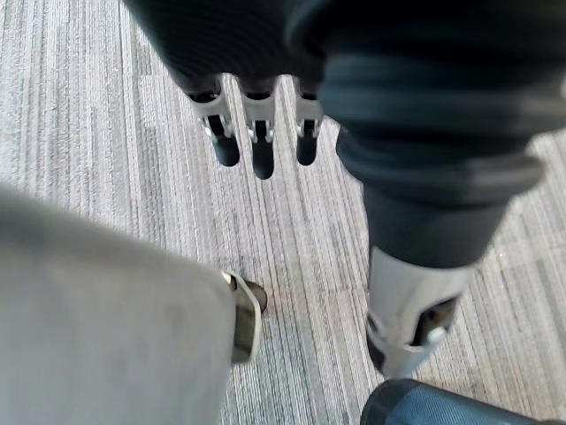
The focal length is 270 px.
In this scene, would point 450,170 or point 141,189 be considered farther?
point 141,189

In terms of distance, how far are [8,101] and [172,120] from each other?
25.1 centimetres

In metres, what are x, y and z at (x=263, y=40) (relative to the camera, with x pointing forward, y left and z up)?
(0.062, 0.006, 0.042)

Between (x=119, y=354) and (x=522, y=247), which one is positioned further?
(x=522, y=247)

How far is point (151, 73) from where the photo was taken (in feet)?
1.646

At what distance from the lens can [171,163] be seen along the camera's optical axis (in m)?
0.469

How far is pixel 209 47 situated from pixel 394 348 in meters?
0.098

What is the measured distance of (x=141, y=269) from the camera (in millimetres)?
96

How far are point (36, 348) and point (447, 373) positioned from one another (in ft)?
2.018

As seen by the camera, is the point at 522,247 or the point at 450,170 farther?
the point at 522,247

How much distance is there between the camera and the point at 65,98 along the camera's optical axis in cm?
44.9

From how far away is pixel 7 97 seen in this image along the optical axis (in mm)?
426

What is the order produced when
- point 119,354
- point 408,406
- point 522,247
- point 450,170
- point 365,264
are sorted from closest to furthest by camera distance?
point 450,170, point 119,354, point 408,406, point 365,264, point 522,247

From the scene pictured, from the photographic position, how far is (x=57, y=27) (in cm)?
47.4

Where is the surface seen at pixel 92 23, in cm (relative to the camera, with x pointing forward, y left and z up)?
(49.4, 37.3, 36.9)

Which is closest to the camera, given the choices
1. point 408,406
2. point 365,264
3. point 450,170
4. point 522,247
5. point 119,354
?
point 450,170

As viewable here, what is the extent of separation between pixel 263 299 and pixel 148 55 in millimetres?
505

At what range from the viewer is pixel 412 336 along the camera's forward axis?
7.4cm

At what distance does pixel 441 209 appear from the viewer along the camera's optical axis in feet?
0.161

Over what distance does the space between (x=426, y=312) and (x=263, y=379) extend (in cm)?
42.5

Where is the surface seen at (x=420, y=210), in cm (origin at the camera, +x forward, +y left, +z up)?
(5.1, -2.4, 0.2)

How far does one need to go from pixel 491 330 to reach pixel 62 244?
28.12 inches

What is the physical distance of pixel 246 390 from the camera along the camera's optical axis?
1.341 ft
